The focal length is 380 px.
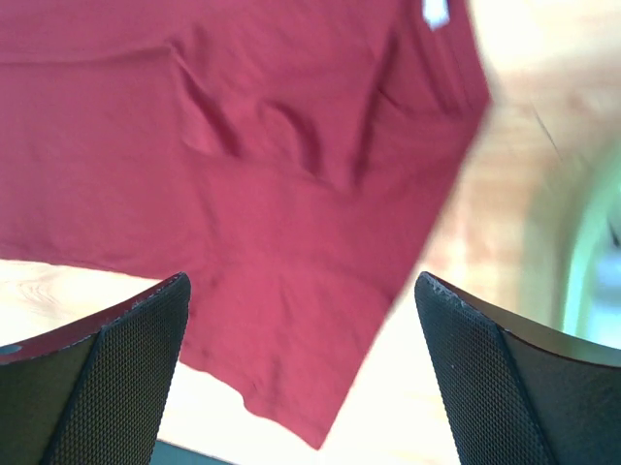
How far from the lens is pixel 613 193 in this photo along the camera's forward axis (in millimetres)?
252

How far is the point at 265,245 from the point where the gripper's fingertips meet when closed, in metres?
0.208

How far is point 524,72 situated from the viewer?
0.849 ft

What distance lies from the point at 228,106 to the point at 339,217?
14.5 cm

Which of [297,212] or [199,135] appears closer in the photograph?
[297,212]

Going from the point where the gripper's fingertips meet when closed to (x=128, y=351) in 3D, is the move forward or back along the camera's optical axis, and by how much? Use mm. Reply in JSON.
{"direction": "back", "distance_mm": 52}

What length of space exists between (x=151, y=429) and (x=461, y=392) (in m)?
0.093

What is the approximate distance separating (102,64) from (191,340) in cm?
30.5

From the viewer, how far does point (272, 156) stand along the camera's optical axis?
13.29 inches

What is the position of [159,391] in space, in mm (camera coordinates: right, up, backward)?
(-46, -51, -118)

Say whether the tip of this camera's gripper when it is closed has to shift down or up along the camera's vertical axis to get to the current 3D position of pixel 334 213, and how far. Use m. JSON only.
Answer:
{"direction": "up", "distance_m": 0.035}

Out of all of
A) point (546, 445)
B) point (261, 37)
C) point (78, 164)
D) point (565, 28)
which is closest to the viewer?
point (546, 445)

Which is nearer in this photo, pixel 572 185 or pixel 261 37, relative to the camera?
pixel 572 185

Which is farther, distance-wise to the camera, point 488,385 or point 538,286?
point 538,286

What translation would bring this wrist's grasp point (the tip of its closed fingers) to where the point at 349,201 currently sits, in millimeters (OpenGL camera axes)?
(38, 45, -170)

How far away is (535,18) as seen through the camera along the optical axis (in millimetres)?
252

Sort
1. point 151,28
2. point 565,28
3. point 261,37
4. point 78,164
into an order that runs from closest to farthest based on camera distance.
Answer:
1. point 565,28
2. point 261,37
3. point 151,28
4. point 78,164

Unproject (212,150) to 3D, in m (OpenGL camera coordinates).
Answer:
(-0.089, 0.076, -0.357)

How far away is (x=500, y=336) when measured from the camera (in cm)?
8.6

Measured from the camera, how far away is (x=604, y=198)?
0.834 ft

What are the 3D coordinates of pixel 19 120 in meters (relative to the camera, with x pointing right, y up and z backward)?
(-0.343, 0.132, -0.444)

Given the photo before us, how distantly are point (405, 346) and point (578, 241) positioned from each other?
154 mm

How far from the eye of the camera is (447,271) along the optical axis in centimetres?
30.1

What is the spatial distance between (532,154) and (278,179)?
20.0 centimetres

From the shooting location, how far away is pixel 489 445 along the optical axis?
0.092 meters

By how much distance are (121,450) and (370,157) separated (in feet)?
0.855

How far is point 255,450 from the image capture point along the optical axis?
403mm
